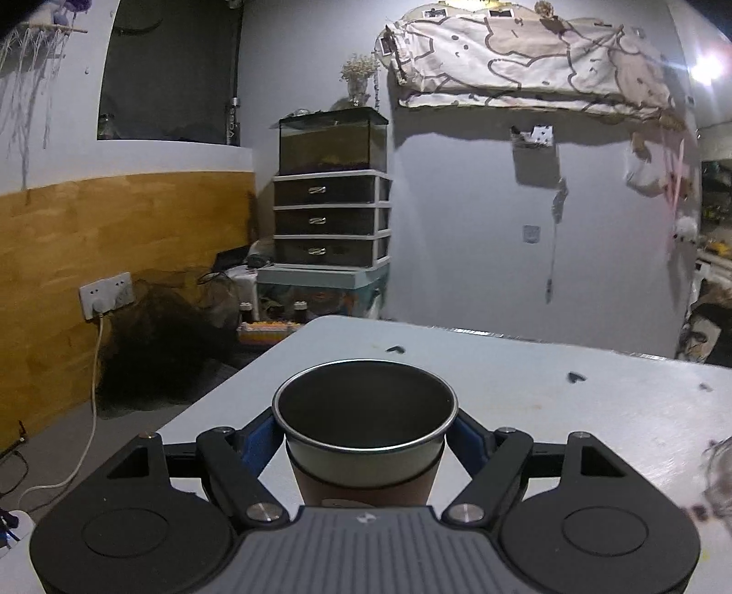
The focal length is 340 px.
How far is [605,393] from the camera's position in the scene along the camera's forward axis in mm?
334

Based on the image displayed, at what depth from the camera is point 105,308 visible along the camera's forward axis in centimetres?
66.6

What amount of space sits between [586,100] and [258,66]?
117.1 cm

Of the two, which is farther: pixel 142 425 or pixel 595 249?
pixel 595 249

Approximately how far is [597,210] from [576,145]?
210 millimetres

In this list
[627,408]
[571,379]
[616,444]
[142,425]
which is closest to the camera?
[616,444]

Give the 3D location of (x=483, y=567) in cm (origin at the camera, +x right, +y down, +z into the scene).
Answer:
(2.1, 4.2, 4.8)

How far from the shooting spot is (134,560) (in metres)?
0.04

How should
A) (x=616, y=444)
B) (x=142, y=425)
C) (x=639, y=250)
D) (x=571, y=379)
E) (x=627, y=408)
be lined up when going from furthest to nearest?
(x=639, y=250) > (x=142, y=425) > (x=571, y=379) > (x=627, y=408) > (x=616, y=444)

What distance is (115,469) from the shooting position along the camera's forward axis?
0.07m

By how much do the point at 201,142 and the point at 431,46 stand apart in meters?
0.83

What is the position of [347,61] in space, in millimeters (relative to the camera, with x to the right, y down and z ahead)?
(-54, -835, 802)

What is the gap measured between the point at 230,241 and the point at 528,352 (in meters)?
1.02

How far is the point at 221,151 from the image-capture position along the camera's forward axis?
0.98m

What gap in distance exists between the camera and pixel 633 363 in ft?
1.30

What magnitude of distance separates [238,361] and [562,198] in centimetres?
102.7

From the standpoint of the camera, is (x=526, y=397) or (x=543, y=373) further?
(x=543, y=373)

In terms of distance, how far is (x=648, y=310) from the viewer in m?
0.84

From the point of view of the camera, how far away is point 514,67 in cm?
71.4

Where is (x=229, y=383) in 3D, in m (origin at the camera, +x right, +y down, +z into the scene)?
(-0.157, 0.058, 0.370)

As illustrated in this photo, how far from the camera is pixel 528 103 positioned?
74.6cm

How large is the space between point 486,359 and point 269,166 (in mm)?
1082
